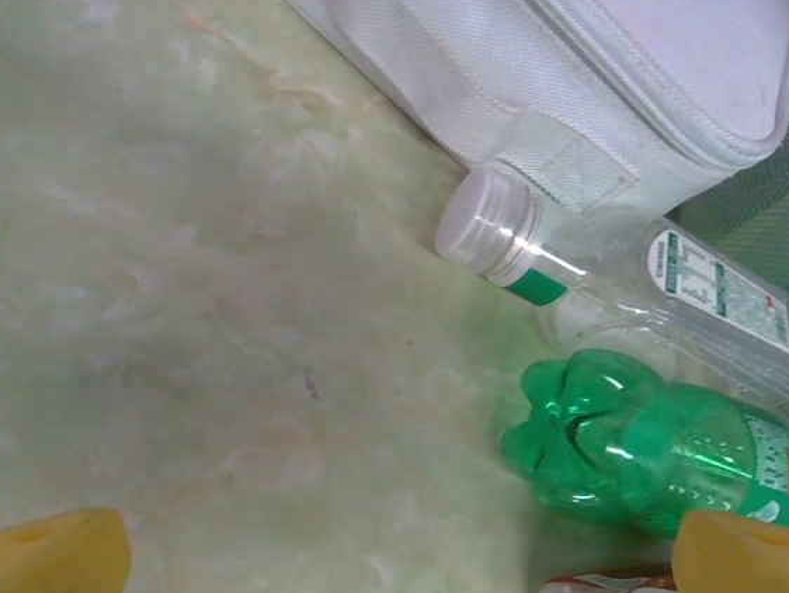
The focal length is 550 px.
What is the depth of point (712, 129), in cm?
19.6
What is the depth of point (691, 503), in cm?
18.7
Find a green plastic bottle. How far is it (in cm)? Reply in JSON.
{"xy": [619, 444], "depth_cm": 17.6}
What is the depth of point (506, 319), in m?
0.245
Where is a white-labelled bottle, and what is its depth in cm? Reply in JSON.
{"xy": [632, 285], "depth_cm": 21.0}
